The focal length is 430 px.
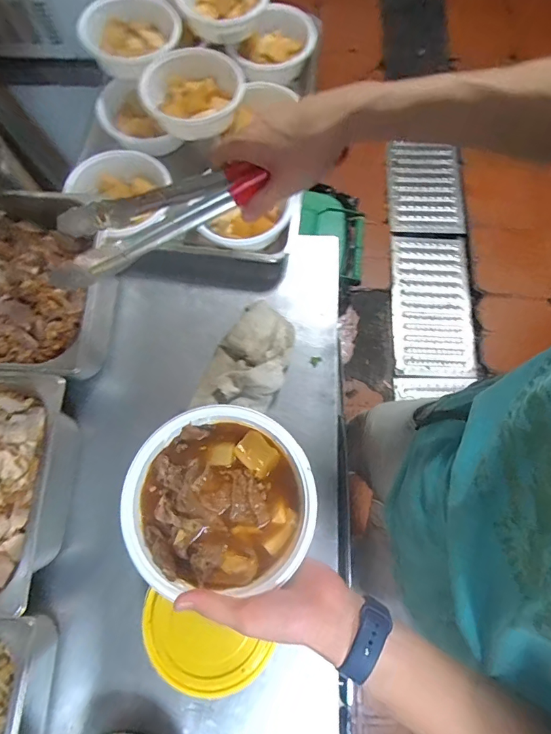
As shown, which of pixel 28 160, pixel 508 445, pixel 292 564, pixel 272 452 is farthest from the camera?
pixel 28 160

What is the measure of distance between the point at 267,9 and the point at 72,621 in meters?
1.135

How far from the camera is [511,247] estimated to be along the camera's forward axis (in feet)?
5.387

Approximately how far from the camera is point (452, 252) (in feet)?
5.549

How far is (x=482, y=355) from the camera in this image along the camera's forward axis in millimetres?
1530

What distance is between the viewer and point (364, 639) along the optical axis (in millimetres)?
332

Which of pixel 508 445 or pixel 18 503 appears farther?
pixel 18 503

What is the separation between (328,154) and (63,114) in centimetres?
93.1

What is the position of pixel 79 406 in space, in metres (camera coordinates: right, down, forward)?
(-0.309, 0.062, 0.676)

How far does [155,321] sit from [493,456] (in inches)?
21.29

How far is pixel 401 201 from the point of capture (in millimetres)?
1742

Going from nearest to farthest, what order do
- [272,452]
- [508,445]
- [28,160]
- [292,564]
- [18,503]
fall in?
[508,445], [292,564], [272,452], [18,503], [28,160]

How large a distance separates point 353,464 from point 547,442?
2.008 ft

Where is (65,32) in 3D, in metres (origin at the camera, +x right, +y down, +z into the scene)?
(-0.419, -0.667, 0.854)

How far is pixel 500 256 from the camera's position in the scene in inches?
65.15

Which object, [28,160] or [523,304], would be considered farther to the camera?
[523,304]

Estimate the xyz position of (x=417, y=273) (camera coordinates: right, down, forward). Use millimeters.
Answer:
(555, -367, 1672)

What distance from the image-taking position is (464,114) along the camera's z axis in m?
0.351

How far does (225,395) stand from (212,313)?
0.533 feet

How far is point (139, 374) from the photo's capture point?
0.710 meters

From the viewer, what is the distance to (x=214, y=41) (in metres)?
0.819

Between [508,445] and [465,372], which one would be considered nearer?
[508,445]

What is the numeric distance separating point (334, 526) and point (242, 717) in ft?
0.878
